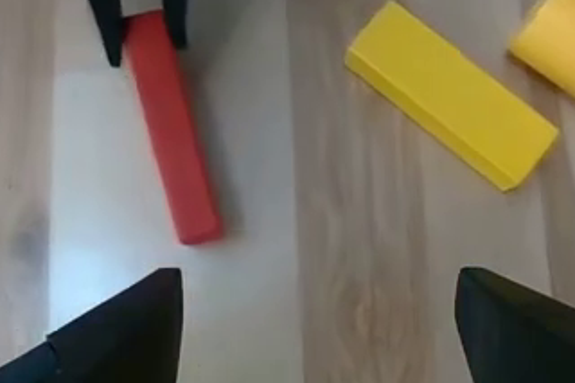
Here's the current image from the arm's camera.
### If the gripper wants to line up with the red block at [153, 53], which way should it move laterally?
left

### To bring the red block at [153, 53] to the yellow block at [415, 69], should the robot move it toward the left or the right side of the image?
right

